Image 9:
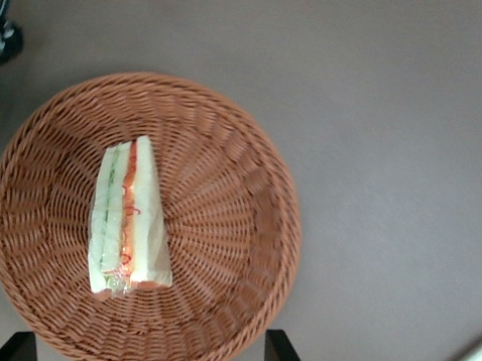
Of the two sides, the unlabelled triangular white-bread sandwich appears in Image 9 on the left.
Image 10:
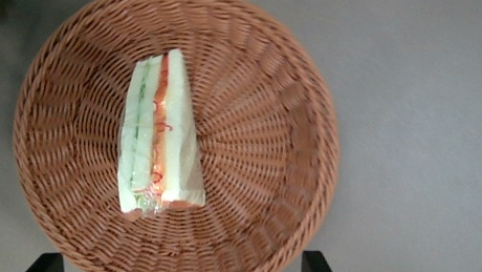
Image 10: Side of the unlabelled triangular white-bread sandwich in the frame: left.
